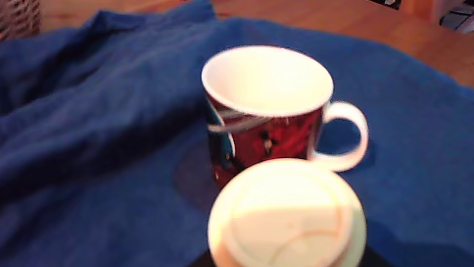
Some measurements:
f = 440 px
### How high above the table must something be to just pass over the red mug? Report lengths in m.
0.067

